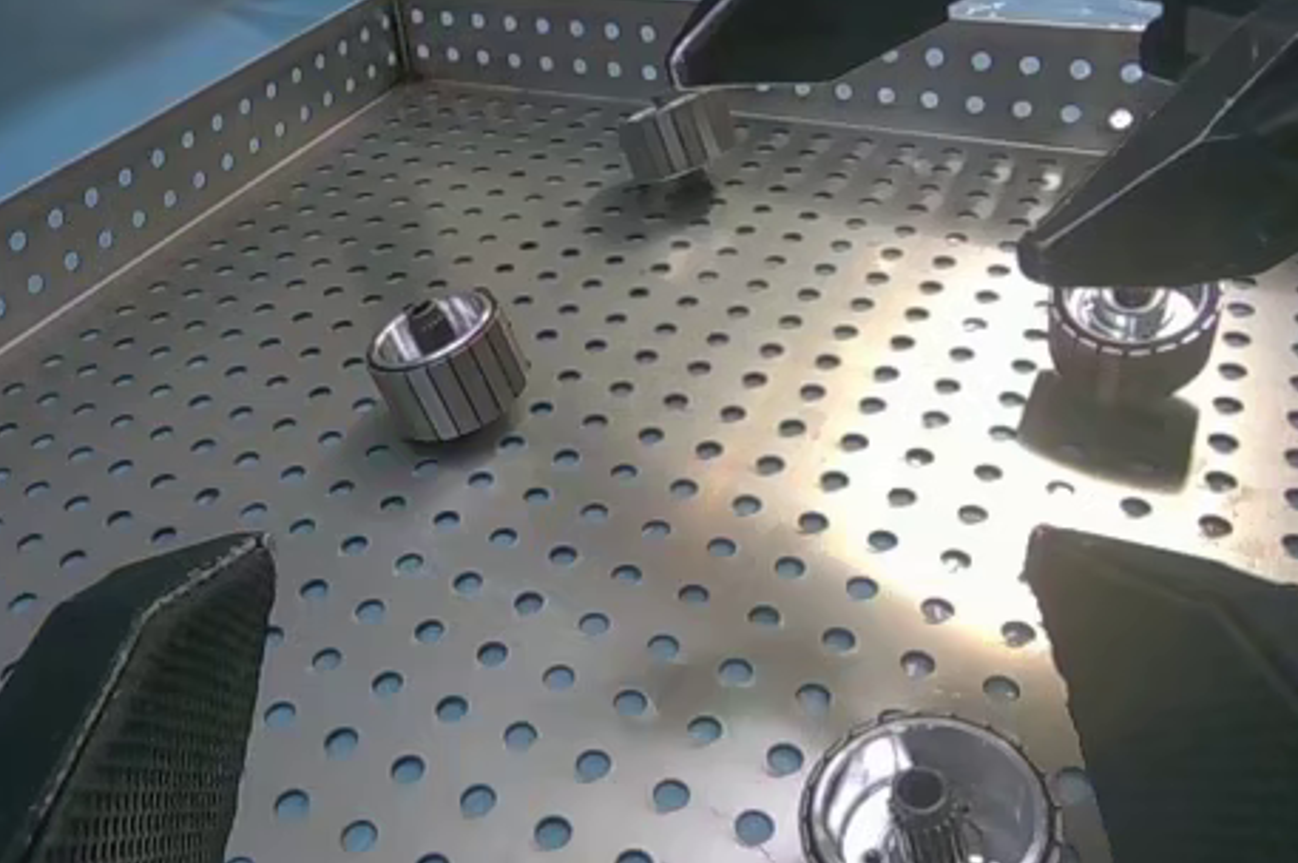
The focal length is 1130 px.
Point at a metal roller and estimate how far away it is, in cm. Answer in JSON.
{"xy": [930, 818], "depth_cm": 15.7}
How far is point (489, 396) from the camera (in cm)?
27.5
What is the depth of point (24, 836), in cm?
6.2
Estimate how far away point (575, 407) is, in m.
0.289
